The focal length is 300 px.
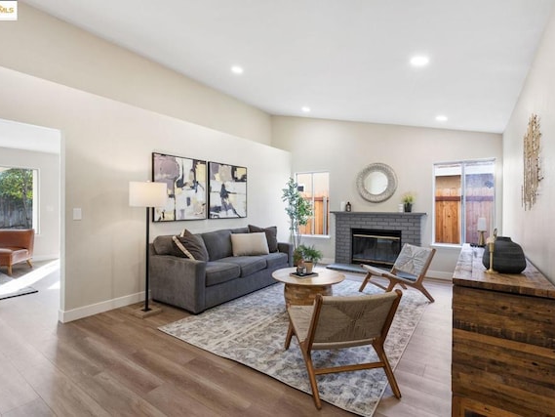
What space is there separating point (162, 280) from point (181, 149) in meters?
1.97

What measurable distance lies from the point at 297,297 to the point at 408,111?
344 centimetres

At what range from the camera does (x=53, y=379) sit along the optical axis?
214 centimetres

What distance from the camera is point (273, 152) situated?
6551mm

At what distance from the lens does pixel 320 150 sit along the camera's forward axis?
6688 millimetres

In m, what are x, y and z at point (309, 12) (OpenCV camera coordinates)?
(0.28, -1.72, 2.60)

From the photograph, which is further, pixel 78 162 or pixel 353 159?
pixel 353 159

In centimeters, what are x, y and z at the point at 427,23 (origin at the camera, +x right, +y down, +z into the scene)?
(118, -145, 237)

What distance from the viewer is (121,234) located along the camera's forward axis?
3.74 m

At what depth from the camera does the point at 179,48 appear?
400 cm

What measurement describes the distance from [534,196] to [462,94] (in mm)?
1751

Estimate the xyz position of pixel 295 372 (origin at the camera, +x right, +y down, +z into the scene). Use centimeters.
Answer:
(13, 127, 229)

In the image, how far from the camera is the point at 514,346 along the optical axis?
5.31ft

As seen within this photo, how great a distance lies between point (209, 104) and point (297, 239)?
11.7 feet

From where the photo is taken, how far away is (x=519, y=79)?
295 centimetres

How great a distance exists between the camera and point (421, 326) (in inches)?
129

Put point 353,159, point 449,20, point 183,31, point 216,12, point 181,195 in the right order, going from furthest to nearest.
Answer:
point 353,159 → point 181,195 → point 183,31 → point 216,12 → point 449,20

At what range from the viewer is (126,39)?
3.96 meters

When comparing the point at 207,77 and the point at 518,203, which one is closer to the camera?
the point at 518,203

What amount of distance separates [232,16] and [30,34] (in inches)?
96.4

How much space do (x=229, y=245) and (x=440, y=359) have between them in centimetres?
322

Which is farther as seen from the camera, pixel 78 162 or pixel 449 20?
pixel 78 162

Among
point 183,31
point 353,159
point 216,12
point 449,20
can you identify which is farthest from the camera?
point 353,159
